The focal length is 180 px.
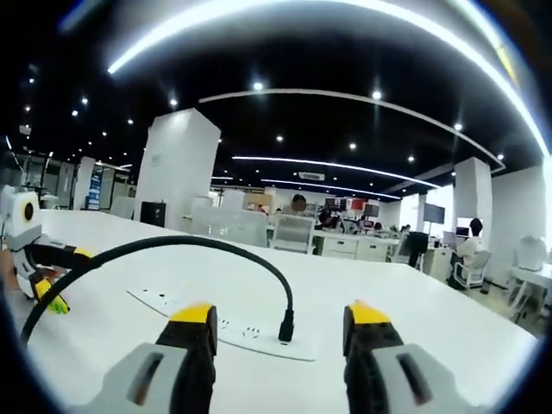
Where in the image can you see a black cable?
[164, 241]

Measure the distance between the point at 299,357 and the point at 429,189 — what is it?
20.248ft

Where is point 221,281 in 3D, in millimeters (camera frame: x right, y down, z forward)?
(-121, 133, 353)

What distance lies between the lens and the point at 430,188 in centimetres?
407.8

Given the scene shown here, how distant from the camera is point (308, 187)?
481.6 cm

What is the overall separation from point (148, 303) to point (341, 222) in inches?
120.76

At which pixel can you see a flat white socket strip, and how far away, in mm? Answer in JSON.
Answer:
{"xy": [259, 337], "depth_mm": 191}

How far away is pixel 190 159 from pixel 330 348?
298.3cm

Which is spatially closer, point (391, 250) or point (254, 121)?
point (391, 250)

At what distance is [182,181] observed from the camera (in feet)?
8.08

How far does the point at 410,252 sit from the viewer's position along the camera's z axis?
1.62m

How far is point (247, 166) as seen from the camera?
4.72 metres

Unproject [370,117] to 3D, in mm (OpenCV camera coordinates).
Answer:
(1651, -1814, 2610)

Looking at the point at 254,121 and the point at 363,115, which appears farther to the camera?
the point at 254,121

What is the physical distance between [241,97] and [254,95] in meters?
0.22

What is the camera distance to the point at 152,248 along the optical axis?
467 mm

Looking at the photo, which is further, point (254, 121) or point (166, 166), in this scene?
point (254, 121)

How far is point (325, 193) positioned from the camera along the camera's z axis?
4.83 meters

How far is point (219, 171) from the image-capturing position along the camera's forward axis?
15.456 ft
